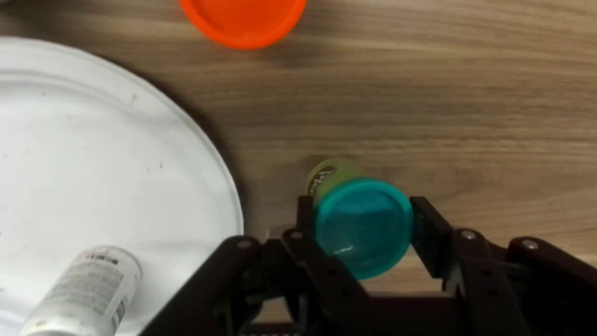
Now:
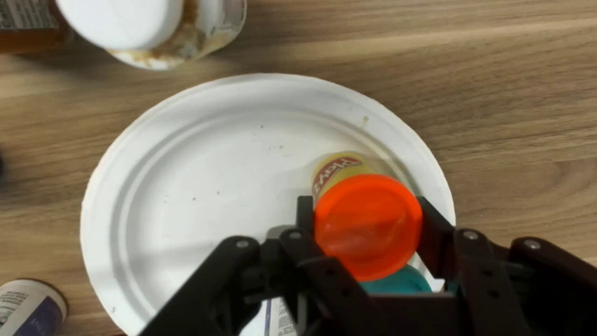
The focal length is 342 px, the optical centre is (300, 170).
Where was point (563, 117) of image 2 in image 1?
[352, 125]
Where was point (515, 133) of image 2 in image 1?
[309, 134]
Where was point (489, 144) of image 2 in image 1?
[287, 142]
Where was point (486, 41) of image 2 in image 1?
[275, 43]
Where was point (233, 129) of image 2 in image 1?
[13, 91]
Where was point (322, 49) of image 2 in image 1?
[111, 23]
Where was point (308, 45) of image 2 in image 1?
[96, 17]
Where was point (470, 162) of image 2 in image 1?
[270, 156]
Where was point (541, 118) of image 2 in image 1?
[332, 123]
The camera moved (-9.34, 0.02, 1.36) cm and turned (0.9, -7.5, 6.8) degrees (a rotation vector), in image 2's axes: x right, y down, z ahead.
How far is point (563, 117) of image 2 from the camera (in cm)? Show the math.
In image 1: (352, 125)
Lens distortion: small
With the camera's turn undone = (352, 125) rotated by (-0.9, 7.5, -6.8) degrees = (393, 121)
Disparity in x = 393 - 563 = -170 px
Pixels from centre = 393 - 300 = 93 px
Depth = (focal length × move right - pixels from centre × move ahead) / disparity = (342 × (-9.34) - 93 × 1.36) / (-170) = (-3194.28 - 126.48) / (-170) = -3320.76 / (-170) = 19.5 cm
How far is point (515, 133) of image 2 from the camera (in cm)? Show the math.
In image 1: (309, 134)
Lens distortion: small
With the camera's turn undone = (309, 134) rotated by (-0.9, 7.5, -6.8) degrees = (350, 136)
Disparity in x = 350 - 515 = -165 px
Pixels from centre = 350 - 300 = 50 px
Depth = (focal length × move right - pixels from centre × move ahead) / disparity = (342 × (-9.34) - 50 × 1.36) / (-165) = (-3194.28 - 68) / (-165) = -3262.28 / (-165) = 19.8 cm
